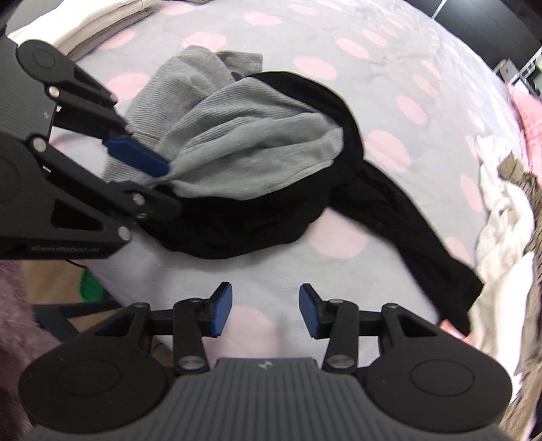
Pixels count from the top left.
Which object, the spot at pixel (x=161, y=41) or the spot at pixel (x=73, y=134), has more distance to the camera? The spot at pixel (x=161, y=41)
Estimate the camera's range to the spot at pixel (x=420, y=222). Around 268mm
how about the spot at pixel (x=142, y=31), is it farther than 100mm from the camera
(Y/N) Y
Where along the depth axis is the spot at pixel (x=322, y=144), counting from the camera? Around 226mm
